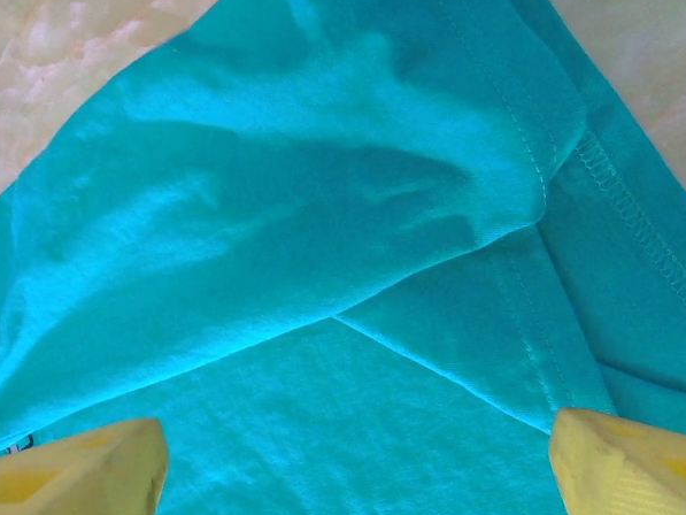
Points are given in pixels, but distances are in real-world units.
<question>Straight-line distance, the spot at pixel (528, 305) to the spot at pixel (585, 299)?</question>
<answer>Approx. 1.7 centimetres.</answer>
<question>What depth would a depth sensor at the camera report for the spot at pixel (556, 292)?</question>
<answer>Approx. 13.4 centimetres.</answer>
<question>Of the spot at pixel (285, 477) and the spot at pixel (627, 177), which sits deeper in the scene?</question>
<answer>The spot at pixel (285, 477).</answer>
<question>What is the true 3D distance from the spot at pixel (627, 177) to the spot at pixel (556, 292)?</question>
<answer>Approx. 3.9 centimetres.</answer>
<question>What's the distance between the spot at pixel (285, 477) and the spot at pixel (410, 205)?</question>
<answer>Approx. 11.3 centimetres.</answer>
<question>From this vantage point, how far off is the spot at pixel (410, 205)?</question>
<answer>Approx. 14.4 centimetres.</answer>
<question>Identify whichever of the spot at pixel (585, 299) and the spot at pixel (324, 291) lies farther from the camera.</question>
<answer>The spot at pixel (324, 291).</answer>
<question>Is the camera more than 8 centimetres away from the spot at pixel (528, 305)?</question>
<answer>Yes.</answer>
